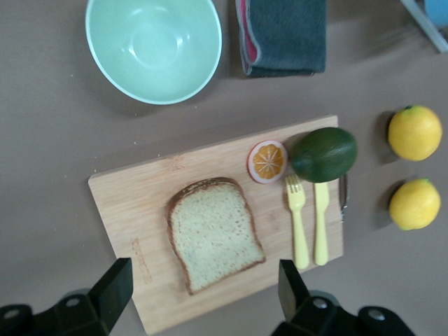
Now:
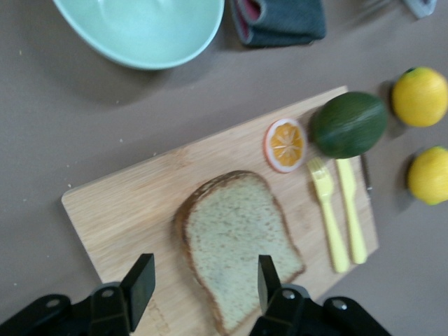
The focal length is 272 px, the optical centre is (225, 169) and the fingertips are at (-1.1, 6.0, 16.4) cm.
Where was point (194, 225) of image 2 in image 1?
[177, 214]
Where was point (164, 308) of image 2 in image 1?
[150, 265]
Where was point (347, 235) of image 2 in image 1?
[313, 240]
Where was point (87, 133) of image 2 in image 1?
[111, 135]
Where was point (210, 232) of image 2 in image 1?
[189, 220]
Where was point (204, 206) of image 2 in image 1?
[187, 202]
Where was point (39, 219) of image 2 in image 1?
[73, 190]
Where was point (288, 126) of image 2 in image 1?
[271, 147]
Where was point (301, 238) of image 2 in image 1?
[269, 236]
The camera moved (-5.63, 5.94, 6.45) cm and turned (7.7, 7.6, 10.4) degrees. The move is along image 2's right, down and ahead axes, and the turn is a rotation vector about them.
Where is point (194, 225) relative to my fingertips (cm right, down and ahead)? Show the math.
Same point in image 1: (177, 214)
Lens distortion: small
Corrected for the turn = (177, 214) rotated by (-7.7, -7.6, -10.4) degrees = (150, 267)
Parallax in x = 150 - 194 = -44 px
Pixels from centre = 150 - 225 = -75 px
Depth = (focal length * move right - pixels from centre * move ahead) / parallax = (272 * (-5.63) - (-75) * 6.45) / (-44) = (-1531.36 - (-483.75)) / (-44) = -1047.61 / (-44) = 23.8 cm
Right of the camera = (x - centre x) * depth / focal length = (194 - 225) * 23.8 / 272 = -2.7 cm
Down from the camera = (y - centre y) * depth / focal length = (225 - 169) * 23.8 / 272 = 4.9 cm
From the fingertips = (right, down, depth) - fingertips = (-2.7, 4.9, 23.8) - (-1.1, 6.0, 16.4) = (-1.6, -1.1, 7.4) cm
Between the fingers? no
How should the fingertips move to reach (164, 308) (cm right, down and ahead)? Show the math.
Same point in image 1: (150, 265)
Lens distortion: small
Corrected for the turn = (150, 265) rotated by (-7.7, -7.6, -10.4) degrees = (128, 331)
Parallax in x = 128 - 164 = -36 px
Pixels from centre = 128 - 225 = -97 px
Depth = (focal length * move right - pixels from centre * move ahead) / parallax = (272 * (-5.63) - (-97) * 6.45) / (-36) = (-1531.36 - (-625.65)) / (-36) = -905.71 / (-36) = 25.2 cm
Right of the camera: about -5.7 cm
Down from the camera: about 13.1 cm
From the fingertips = (right, down, depth) - fingertips = (-5.7, 13.1, 25.2) - (-1.1, 6.0, 16.4) = (-4.6, 7.1, 8.8) cm
Between the fingers? no
